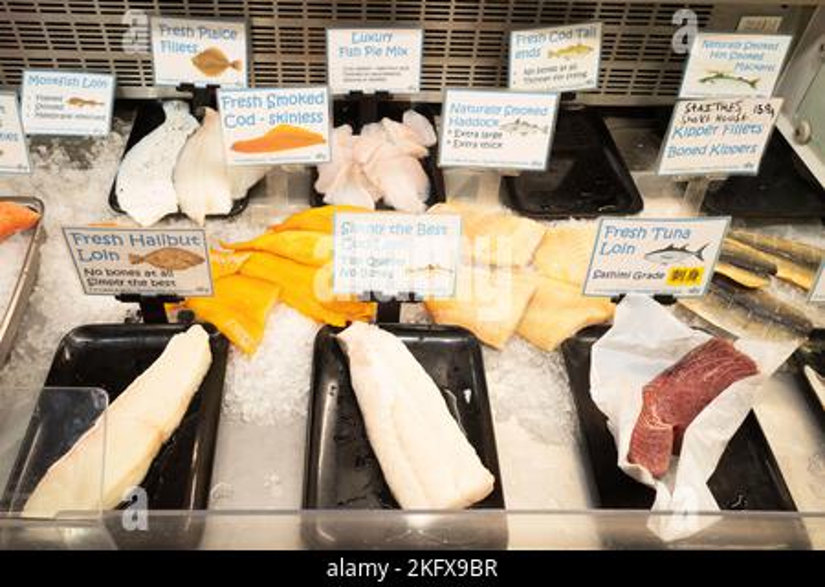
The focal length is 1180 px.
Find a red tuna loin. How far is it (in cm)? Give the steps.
Position in the image: (682, 400)
Endpoints: (631, 461), (730, 343)
Size in the image = √((730 - 631)² + (461 - 343)²) = 154 px
Physical size ≈ 16.0 cm
Depth = focal length · physical size / size in the image = 1180 · 16.0 / 154 = 122.6 cm
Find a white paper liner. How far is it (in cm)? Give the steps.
Position in the image: (704, 435)
Endpoints: (644, 296), (701, 529)
Size in the image = √((701 - 644)² + (529 - 296)²) = 240 px
Physical size ≈ 25.5 cm
Depth = focal length · physical size / size in the image = 1180 · 25.5 / 240 = 125.4 cm
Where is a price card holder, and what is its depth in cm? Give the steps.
Position in the image: (142, 265)
Endpoints: (70, 254), (211, 276)
Size in the image = √((211 - 70)² + (276 - 254)²) = 143 px
Physical size ≈ 14.9 cm
Depth = focal length · physical size / size in the image = 1180 · 14.9 / 143 = 123.0 cm
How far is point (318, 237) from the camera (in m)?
1.361
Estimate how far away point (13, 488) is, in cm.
111.3
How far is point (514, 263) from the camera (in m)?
1.391
